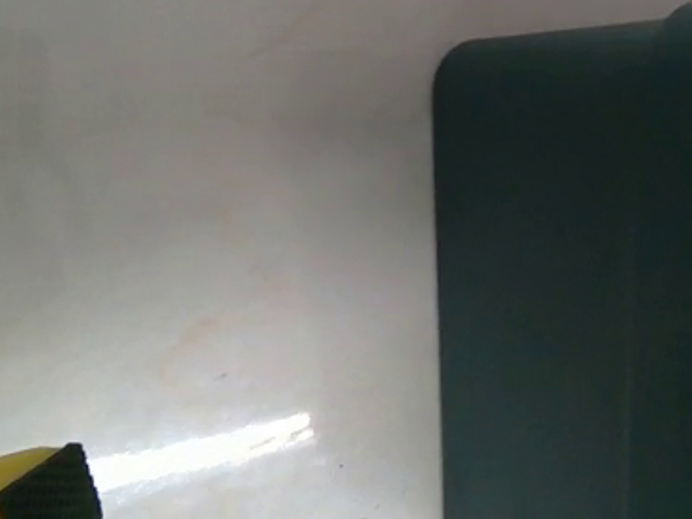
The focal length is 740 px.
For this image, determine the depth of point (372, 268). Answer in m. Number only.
0.154
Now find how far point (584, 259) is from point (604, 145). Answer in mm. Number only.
19
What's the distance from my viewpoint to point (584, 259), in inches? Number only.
4.6
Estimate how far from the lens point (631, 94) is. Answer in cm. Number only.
10.4
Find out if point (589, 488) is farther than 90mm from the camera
yes
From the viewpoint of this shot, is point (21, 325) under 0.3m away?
yes
